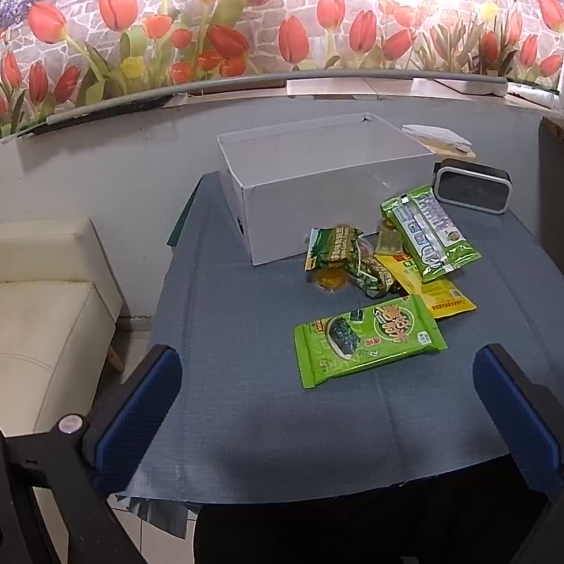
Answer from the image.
lens-to-yellow packet located at [443, 299] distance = 40cm
sensor-to-green seaweed packet located at [434, 242] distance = 44cm
breadth of the green seaweed packet located at [434, 242] = 7cm
